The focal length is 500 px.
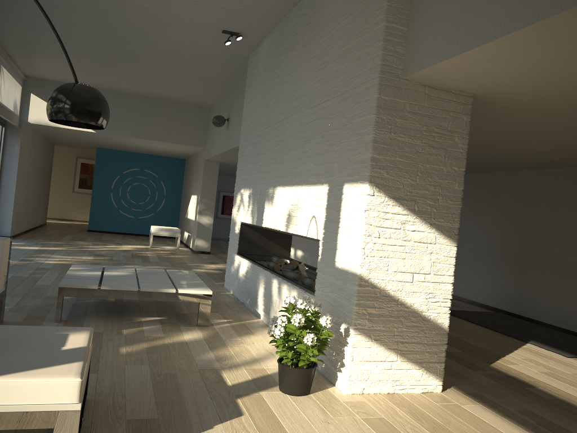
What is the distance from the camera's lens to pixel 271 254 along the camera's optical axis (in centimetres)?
622

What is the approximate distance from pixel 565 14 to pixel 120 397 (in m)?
2.72

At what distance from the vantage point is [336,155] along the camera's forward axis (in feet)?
11.5

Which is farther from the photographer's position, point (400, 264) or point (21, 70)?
point (21, 70)

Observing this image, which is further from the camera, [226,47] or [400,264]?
[226,47]

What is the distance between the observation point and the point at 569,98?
3.12 m

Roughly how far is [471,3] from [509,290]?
5110 millimetres

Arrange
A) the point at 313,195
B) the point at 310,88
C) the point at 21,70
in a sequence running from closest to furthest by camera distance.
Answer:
1. the point at 313,195
2. the point at 310,88
3. the point at 21,70

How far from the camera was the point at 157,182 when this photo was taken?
44.1 ft

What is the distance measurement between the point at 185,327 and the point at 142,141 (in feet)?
22.8

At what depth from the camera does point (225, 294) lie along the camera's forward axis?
6.01m

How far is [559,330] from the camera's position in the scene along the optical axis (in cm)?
587

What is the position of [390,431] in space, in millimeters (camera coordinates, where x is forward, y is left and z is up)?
(2553, -520, -1131)

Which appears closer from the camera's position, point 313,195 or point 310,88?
point 313,195

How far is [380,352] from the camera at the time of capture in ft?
10.1

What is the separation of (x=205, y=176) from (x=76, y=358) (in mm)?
8509

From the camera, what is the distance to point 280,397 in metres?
2.85

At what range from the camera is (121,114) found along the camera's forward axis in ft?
32.3

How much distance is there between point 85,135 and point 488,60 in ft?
31.2

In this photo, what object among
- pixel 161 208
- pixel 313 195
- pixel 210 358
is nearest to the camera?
pixel 210 358

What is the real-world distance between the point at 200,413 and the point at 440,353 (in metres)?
1.60

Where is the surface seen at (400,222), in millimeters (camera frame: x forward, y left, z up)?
(3100, -694, -77)

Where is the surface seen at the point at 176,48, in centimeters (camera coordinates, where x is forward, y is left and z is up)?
(662, 149, 213)
